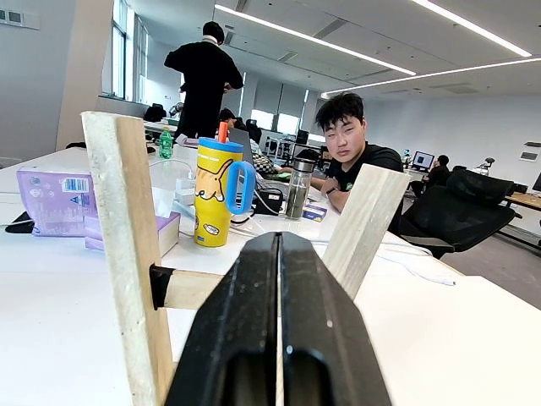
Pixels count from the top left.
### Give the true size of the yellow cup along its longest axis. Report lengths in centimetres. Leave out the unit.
20.1

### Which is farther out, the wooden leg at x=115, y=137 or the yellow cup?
yellow cup

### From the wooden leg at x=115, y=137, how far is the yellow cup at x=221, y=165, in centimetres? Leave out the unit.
36.1

